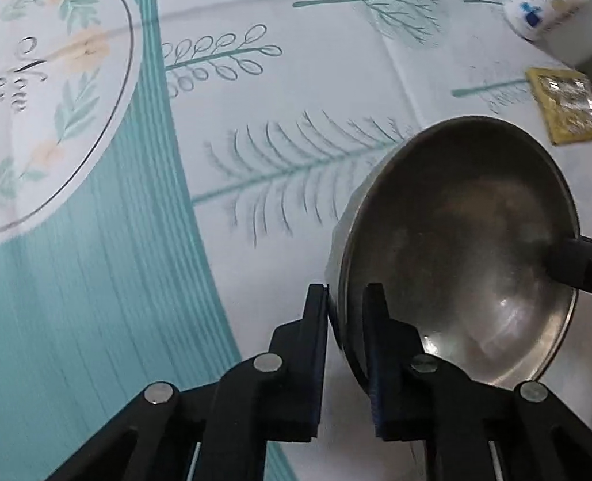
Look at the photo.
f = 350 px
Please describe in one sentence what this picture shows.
A black gripper is positioned at the rim of a tilted metal bowl above a white and teal cloth with a leaf pattern.
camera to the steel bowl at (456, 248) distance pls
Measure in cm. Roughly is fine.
I'd estimate 12 centimetres.
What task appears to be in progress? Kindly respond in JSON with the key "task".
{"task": "handling or moving a metal bowl over a patterned cloth"}
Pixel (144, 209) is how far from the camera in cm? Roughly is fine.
Roughly 17 centimetres.
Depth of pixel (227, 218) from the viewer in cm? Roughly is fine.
I'd estimate 18 centimetres.
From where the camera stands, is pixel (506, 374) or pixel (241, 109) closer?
Pixel (506, 374) is closer.
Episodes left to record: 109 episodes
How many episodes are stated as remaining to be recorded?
There are 109 episodes left to record.
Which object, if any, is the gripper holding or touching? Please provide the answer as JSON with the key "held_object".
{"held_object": "metal bowl, gripped by its rim"}
